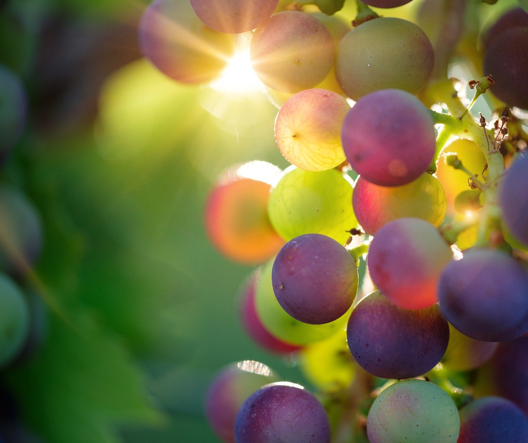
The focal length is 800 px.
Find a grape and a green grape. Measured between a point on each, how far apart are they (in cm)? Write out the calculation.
Grape: pixel (395, 338), depth ≈ 11.1 cm
Green grape: pixel (284, 319), depth ≈ 13.7 cm
Offset in the image plane ≈ 1.5 cm
Depth offset = 13.7 − 11.1 = 2.6 cm
Total distance = √(offset in the image plane² + depth offset²) = √(1.5² + 2.6²) = 3.0 cm
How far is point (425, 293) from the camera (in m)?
0.107
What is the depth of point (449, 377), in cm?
13.5
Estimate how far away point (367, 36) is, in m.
0.117
